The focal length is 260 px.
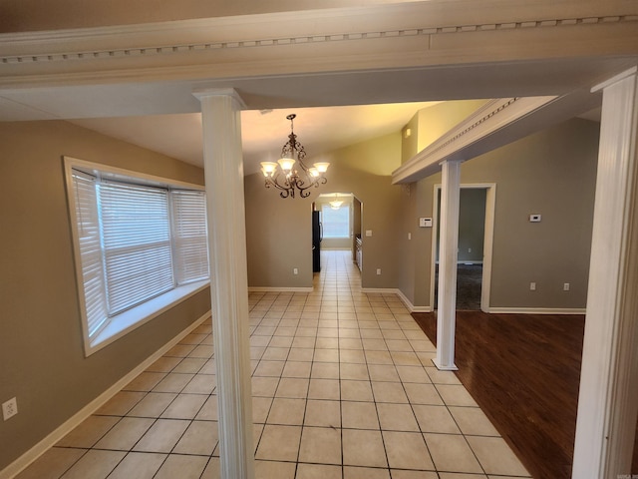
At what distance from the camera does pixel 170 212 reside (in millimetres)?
3543

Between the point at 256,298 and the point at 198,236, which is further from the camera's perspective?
the point at 256,298

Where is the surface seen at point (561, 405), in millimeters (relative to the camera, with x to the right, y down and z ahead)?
(2053, 1403, 2158)

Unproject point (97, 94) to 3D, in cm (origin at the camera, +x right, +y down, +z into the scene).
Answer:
(-94, -61, 108)

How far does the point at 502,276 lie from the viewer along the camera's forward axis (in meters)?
4.13

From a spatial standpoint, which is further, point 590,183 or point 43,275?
point 590,183

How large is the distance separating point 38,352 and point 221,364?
1.59 metres

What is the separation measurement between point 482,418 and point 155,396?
2.80m

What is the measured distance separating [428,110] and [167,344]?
16.1 ft

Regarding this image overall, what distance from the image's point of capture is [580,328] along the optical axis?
3.59 meters

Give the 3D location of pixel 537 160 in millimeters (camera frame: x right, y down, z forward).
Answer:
(3374, -1222, 3936)

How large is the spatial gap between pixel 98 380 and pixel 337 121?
12.3 feet

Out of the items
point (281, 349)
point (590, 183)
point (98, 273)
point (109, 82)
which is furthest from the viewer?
point (590, 183)

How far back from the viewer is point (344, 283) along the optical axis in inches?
239

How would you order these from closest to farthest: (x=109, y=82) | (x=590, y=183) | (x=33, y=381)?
(x=109, y=82) < (x=33, y=381) < (x=590, y=183)

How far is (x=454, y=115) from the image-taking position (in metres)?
3.95

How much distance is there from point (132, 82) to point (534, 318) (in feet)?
17.6

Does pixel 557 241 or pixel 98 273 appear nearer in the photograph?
pixel 98 273

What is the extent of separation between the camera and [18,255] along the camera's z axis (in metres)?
1.63

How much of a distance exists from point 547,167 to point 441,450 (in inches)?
169

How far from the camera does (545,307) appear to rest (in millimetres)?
4121

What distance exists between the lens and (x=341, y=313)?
168 inches
